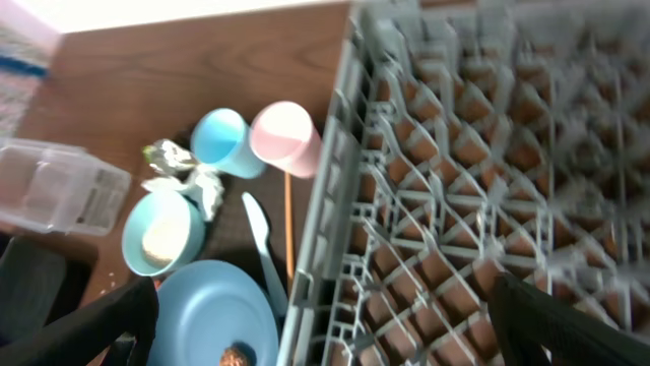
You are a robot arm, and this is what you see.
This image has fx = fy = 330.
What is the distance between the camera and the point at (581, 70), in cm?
34.7 centimetres
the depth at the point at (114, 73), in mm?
698 millimetres
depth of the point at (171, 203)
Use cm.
47.5 centimetres
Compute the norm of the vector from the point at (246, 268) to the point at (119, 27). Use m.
0.674 metres
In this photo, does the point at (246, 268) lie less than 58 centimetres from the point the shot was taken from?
yep
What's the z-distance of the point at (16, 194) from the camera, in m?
0.676 metres
